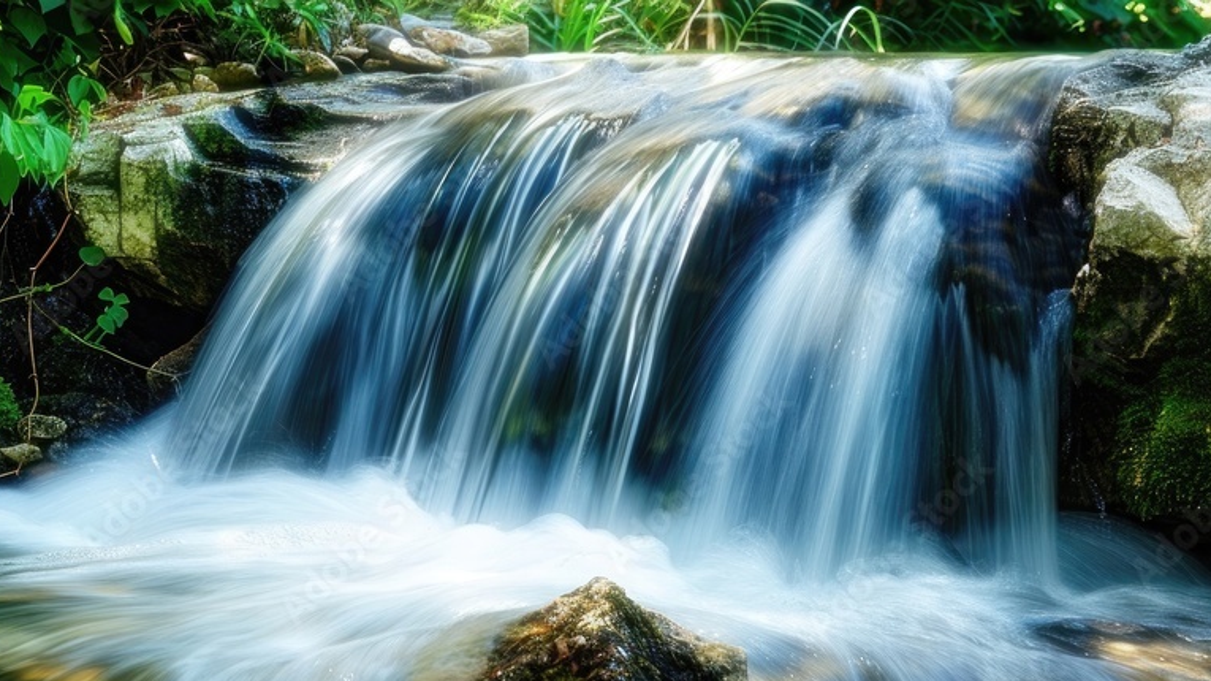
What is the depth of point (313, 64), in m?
5.922
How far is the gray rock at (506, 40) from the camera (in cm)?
685.9
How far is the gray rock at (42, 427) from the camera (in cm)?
473.0
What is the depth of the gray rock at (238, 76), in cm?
569.9
